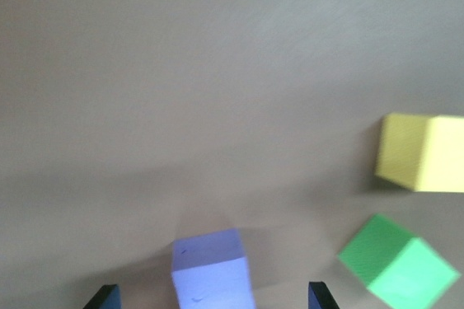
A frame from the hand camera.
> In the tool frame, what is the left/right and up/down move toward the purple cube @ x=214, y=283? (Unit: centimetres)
Left: 0.5 centimetres, down: 3.2 centimetres.
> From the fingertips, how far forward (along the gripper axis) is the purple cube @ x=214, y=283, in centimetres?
7.3 centimetres.
